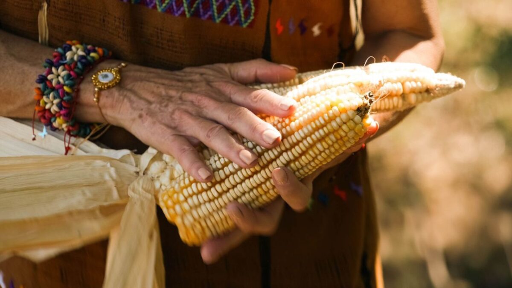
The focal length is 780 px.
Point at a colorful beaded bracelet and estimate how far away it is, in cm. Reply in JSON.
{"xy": [65, 86], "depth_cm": 59.5}
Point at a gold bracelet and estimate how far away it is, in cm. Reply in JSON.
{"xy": [106, 82], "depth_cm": 60.3}
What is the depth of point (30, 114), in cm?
61.2
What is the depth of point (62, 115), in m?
0.598
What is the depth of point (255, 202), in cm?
57.9
